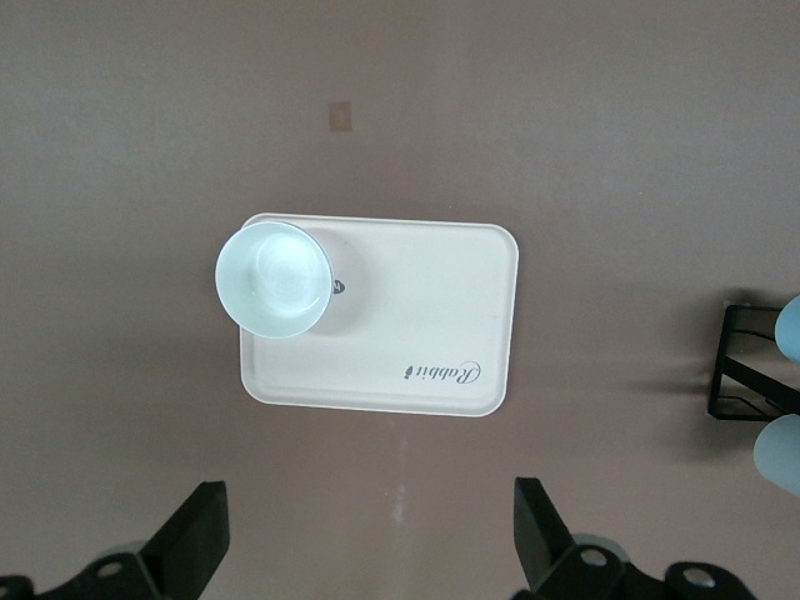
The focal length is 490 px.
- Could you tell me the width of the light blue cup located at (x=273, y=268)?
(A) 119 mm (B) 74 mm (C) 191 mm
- A
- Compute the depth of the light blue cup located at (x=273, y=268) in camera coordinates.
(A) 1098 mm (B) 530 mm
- B
